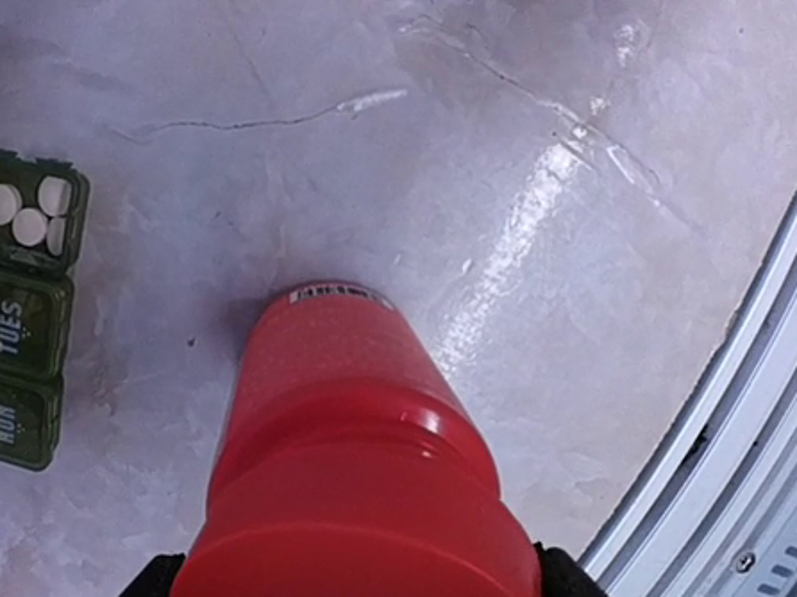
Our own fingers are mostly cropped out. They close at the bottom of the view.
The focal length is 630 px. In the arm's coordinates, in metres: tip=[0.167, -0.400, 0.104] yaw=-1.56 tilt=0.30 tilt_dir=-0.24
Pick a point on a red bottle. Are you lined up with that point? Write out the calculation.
Red bottle: at (361, 565)
Going straight down, the gripper lands at: (358, 583)
Offset right in the picture ≈ -0.002 m
Offset up in the picture ≈ 0.020 m
Picture right, in the arm's axes = (cos(yaw), sin(yaw)) = (cos(-1.56), sin(-1.56)) = (0.011, -1.000)
Picture up, in the arm's axes = (-sin(yaw), cos(yaw)) = (1.000, 0.011)
Move = offset right × picture right + offset up × picture up = -0.002 × (0.011, -1.000) + 0.020 × (1.000, 0.011) = (0.020, 0.002) m
Goal = tip + move = (0.167, -0.400) + (0.020, 0.002) = (0.187, -0.398) m
Distance to move = √(0.020² + 0.002²) = 0.02010 m
Lined up (within 0.02 m)? 0.02010 ≥ 0.02, so no
